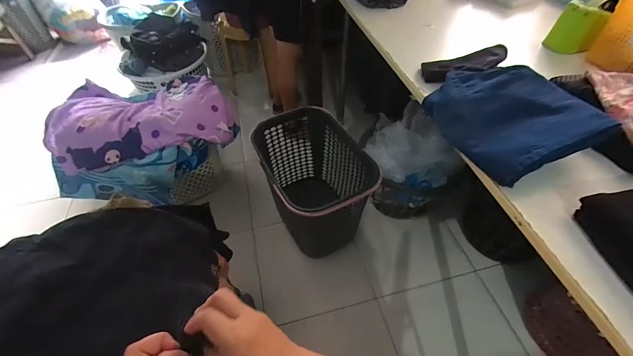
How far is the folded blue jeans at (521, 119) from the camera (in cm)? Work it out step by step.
Endpoints: (422, 102), (619, 124)
Physical size ≈ 35.4 cm
Size in pixels = √((619 − 422)² + (124 − 102)²) = 198 px
Focal length ≈ 290 px
Distance from the camera = focal length × physical size ÷ size in pixels = 290 × 35.4 ÷ 198 = 51.8 cm
